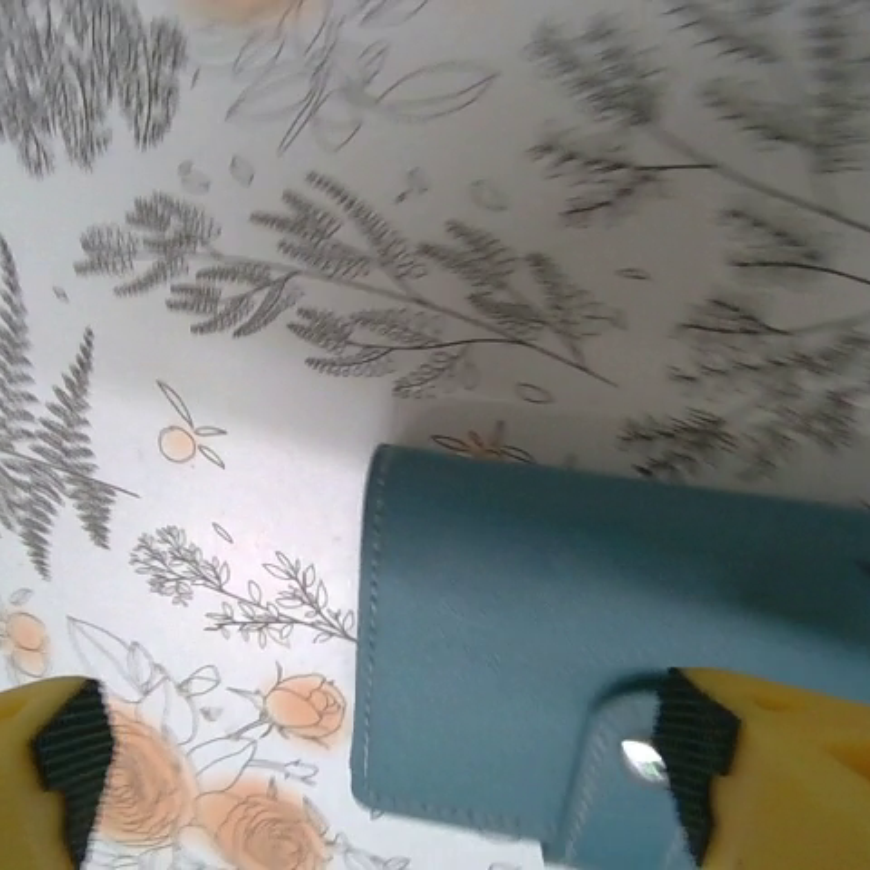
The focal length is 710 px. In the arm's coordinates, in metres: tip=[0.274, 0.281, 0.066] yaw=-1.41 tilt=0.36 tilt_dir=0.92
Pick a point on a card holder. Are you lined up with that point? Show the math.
Card holder: pixel (642, 618)
Where the gripper would land: (427, 607)
Offset right in the picture ≈ 0.036 m
Offset up in the picture ≈ 0.000 m
Picture right, in the arm's axes = (cos(yaw), sin(yaw)) = (cos(-1.41), sin(-1.41)) = (0.160, -0.987)
Picture up, in the arm's axes = (-sin(yaw), cos(yaw)) = (0.987, 0.160)
Move = offset right · picture right + offset up · picture up = 0.036 · (0.160, -0.987) + 0.000 · (0.987, 0.160) = (0.006, -0.036) m
Target = tip + move = (0.274, 0.281) + (0.006, -0.036) = (0.280, 0.245) m
Length of the move = √(0.006² + (-0.036)²) = 0.036 m
Lined up (within 0.02 m)? 0.036 ≥ 0.02, so no
